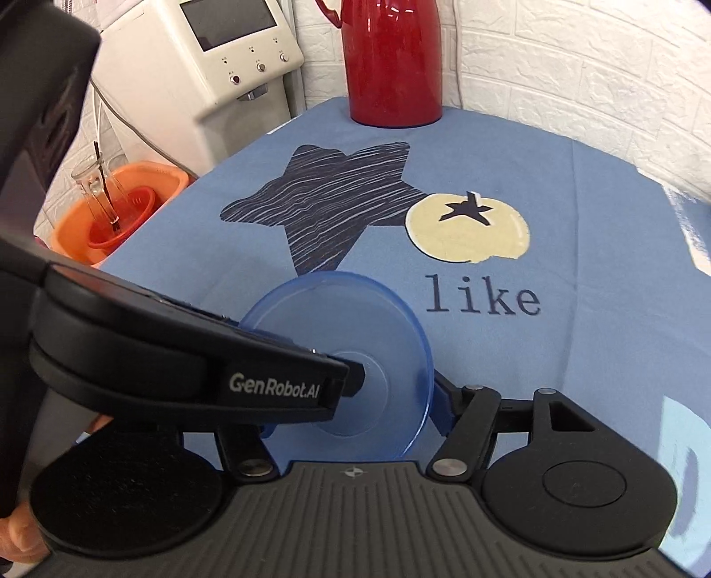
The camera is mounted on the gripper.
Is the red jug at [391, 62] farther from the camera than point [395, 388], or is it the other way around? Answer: The red jug at [391, 62]
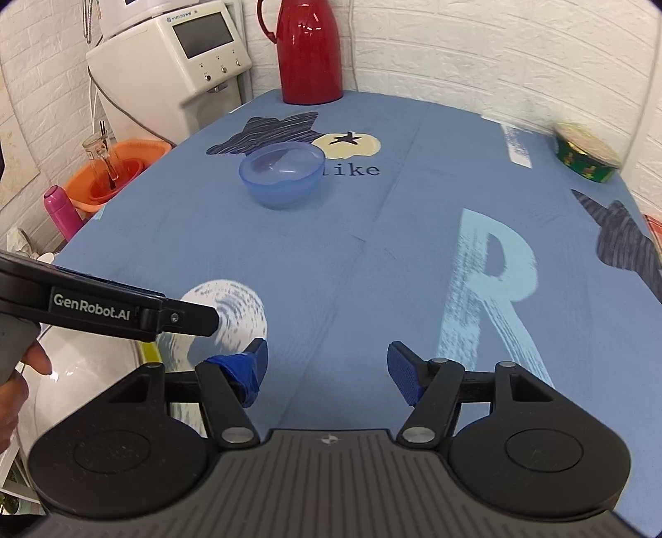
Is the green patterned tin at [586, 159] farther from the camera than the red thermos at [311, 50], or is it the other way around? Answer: The red thermos
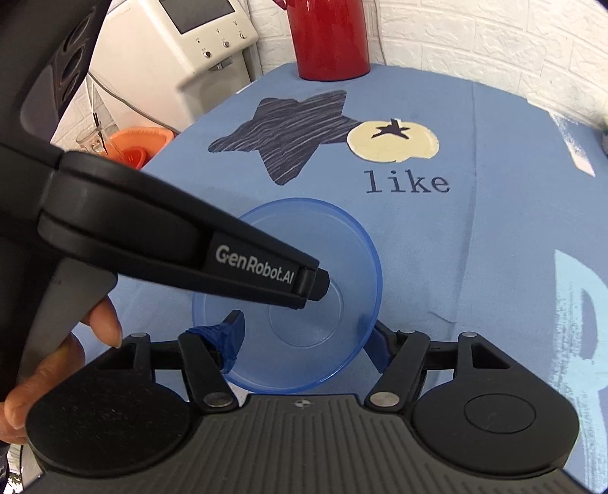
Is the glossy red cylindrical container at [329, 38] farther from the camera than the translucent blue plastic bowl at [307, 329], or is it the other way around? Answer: The glossy red cylindrical container
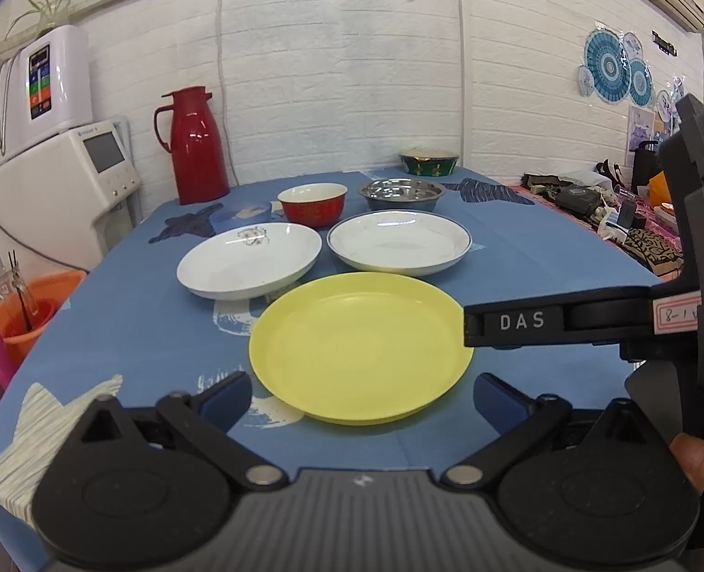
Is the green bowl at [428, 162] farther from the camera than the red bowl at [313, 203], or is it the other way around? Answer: The green bowl
